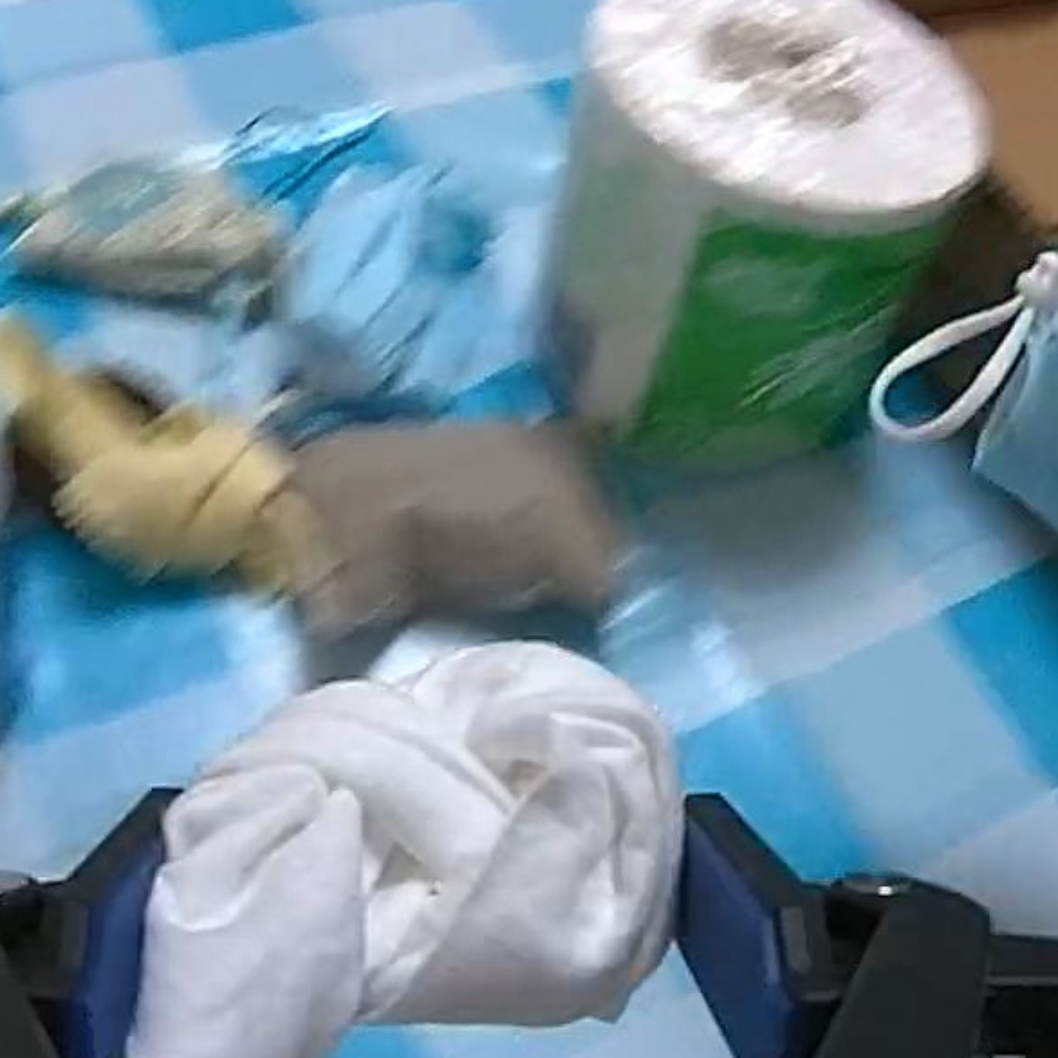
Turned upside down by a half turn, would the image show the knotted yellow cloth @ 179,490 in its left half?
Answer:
no
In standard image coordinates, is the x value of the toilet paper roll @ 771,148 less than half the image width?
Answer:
no
